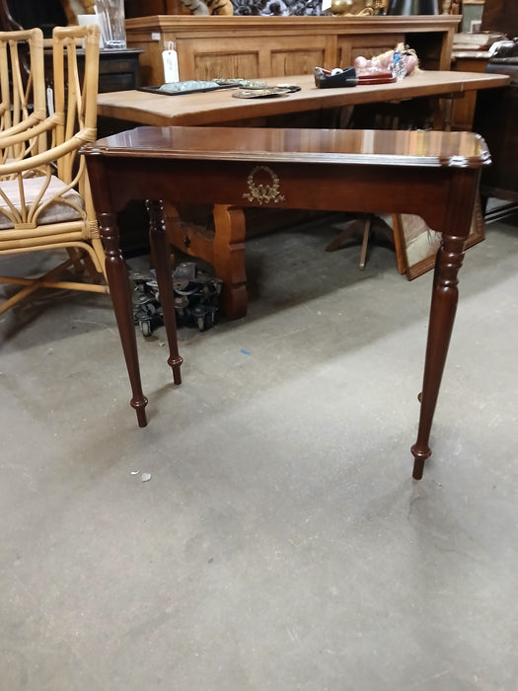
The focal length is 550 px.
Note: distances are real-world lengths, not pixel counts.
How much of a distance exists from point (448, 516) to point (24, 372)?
1.40 metres

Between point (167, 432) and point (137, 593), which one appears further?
point (167, 432)

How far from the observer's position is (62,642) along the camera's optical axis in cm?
105

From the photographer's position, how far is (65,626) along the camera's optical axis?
1.08 meters

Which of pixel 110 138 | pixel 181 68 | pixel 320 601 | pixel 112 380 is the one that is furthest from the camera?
pixel 181 68

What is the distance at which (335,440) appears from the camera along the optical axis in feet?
5.06

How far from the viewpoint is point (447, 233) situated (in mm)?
1086

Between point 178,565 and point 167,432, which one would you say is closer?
point 178,565

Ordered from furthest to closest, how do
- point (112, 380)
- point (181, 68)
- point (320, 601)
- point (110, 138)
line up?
1. point (181, 68)
2. point (112, 380)
3. point (110, 138)
4. point (320, 601)

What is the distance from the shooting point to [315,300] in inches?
92.4

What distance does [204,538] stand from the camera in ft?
4.12

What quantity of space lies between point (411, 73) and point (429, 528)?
7.36 feet

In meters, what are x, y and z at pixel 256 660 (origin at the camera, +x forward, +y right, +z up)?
(1.01, -0.01, -0.57)

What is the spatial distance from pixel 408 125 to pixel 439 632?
2.46 m

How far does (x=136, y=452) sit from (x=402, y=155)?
1004 millimetres

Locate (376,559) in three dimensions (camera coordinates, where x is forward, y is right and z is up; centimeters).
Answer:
(120, 25, -46)

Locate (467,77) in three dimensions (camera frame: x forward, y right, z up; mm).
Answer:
(2621, 985, 1267)

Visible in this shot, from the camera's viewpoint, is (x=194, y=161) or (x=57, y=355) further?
(x=57, y=355)

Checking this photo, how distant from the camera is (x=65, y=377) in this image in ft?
6.06

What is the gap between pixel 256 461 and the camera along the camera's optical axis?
4.84 feet

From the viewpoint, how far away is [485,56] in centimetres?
368

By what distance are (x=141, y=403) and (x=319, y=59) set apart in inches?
82.5

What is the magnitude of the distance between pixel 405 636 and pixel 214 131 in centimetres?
123
